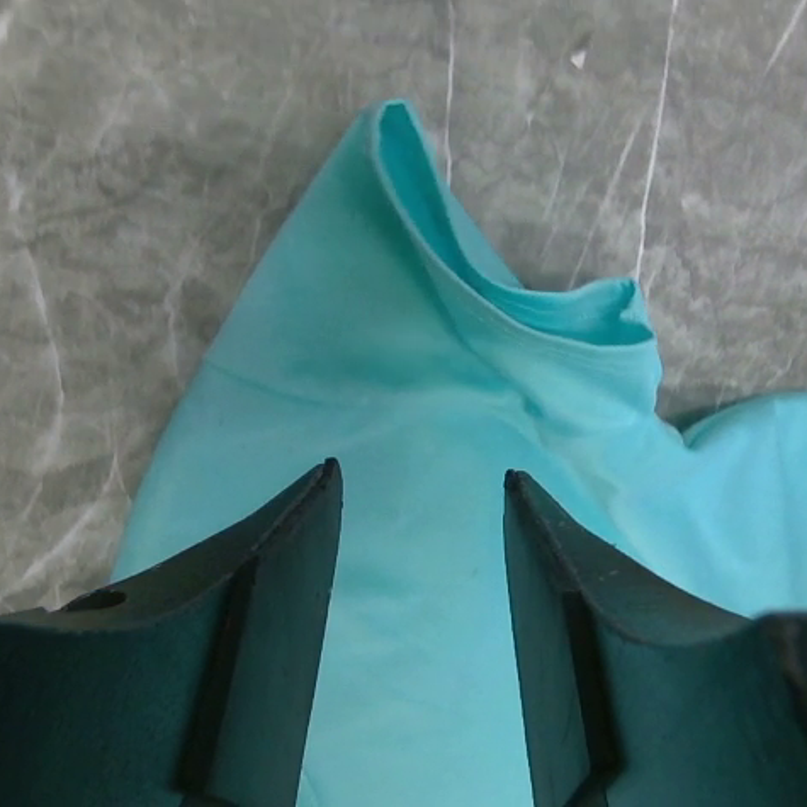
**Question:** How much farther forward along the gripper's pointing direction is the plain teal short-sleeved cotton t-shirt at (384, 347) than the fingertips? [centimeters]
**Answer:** approximately 8.4 cm

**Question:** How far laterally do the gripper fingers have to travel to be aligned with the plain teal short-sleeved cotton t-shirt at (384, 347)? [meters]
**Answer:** left 0.017 m

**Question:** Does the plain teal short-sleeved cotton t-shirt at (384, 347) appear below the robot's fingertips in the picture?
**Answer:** no

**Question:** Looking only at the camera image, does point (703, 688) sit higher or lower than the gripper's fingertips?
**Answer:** lower

